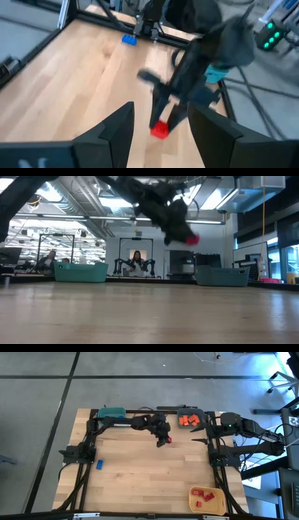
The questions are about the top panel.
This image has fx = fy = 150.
**Question:** Camera-to-red block at pixel (160, 129) range, in inches?
**Answer:** 12 in

**Question:** Could a parallel gripper set to 0.87 in close around the red block at pixel (160, 129)? Write 1 for yes and 0 for no.
**Answer:** 0

